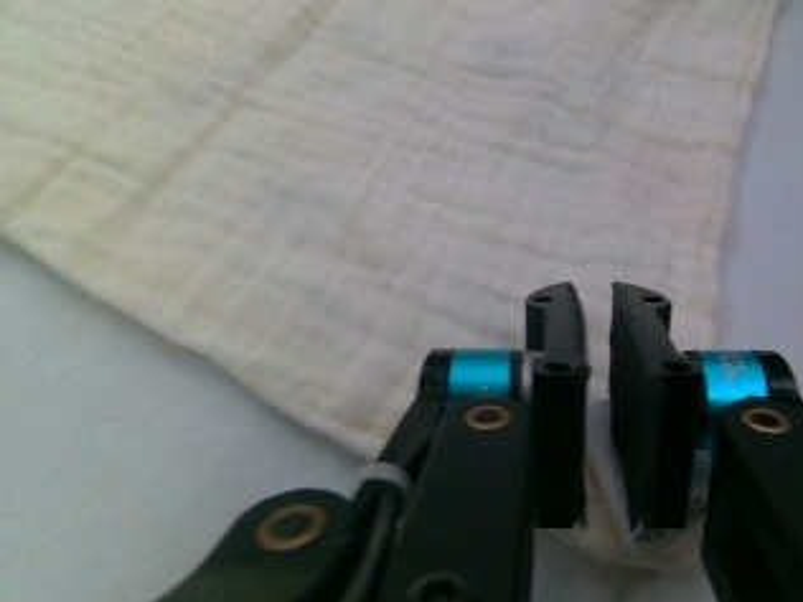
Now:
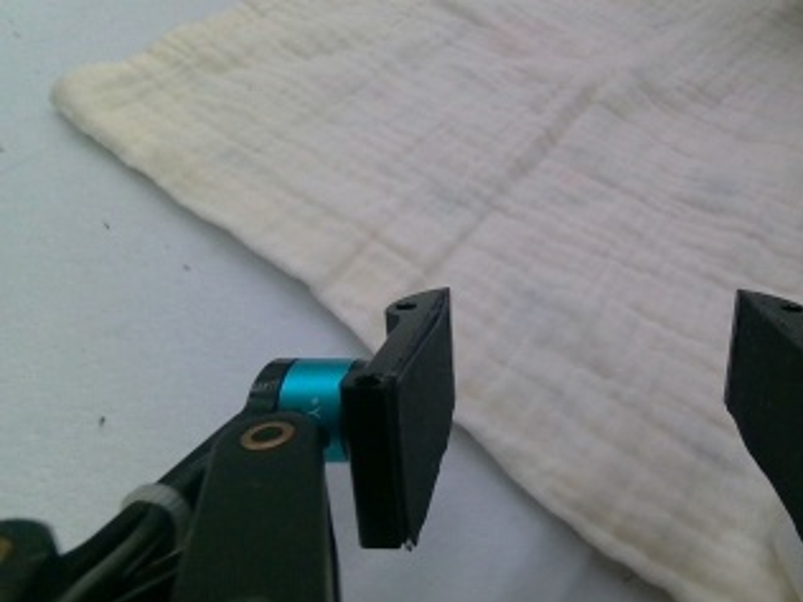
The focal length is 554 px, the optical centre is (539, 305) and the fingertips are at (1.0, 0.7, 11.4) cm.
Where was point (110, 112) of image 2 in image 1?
out of view
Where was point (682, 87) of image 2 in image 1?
out of view
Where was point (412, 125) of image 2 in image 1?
[134, 19]
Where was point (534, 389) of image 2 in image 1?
[288, 296]
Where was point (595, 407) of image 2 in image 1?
[363, 304]
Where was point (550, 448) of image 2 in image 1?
[305, 357]
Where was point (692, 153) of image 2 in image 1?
[479, 18]
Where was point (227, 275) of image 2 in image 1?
out of view
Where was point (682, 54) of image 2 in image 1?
out of view
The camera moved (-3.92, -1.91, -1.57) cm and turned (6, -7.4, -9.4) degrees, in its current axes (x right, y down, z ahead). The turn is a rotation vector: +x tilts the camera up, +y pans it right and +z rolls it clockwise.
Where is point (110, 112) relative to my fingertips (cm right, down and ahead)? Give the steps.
In image 1: out of view, so can't triangulate
Depth ≈ 19.6 cm
Right of the camera ≈ -15.4 cm
Down from the camera ≈ -6.9 cm
Offset = (right, down, depth) - fingertips = (-15.4, -6.9, 19.6) - (1.0, 0.7, 11.4) = (-16.4, -7.6, 8.2) cm
Is that point where the fingertips would close? no
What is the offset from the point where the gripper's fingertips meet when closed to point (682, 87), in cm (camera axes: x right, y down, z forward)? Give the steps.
In image 1: out of view, so can't triangulate
Depth ≈ 23.7 cm
Right of the camera = (x - centre x) × depth / focal length = (682 - 539) × 23.7 / 554 = 6.1 cm
Down from the camera = (y - centre y) × depth / focal length = (87 - 305) × 23.7 / 554 = -9.3 cm
Offset = (right, down, depth) - fingertips = (6.1, -9.3, 23.7) - (1.0, 0.7, 11.4) = (5.1, -10.0, 12.3) cm
Is that point where the fingertips would close? no
